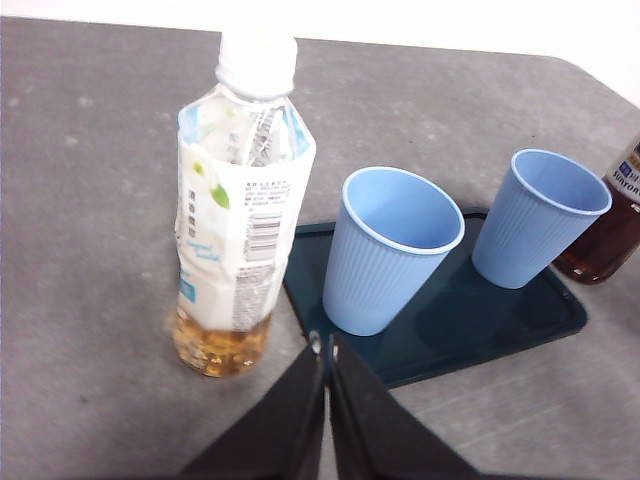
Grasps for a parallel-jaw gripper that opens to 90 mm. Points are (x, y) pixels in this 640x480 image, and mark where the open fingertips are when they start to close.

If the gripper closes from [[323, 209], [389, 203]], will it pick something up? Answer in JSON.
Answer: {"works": false, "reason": "finger_hits_object"}

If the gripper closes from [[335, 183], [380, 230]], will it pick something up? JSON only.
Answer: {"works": true}

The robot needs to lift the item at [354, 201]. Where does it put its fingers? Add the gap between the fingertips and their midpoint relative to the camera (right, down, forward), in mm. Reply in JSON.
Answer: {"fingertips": [[322, 227], [447, 278]], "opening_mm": 90, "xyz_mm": [38, 8, 303]}

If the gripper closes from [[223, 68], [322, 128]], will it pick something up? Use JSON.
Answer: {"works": true}

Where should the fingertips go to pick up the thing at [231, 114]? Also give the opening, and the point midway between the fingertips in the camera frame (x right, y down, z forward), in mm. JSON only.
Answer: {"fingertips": [[167, 133], [305, 84]], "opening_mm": 85, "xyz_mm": [-37, -61, 206]}

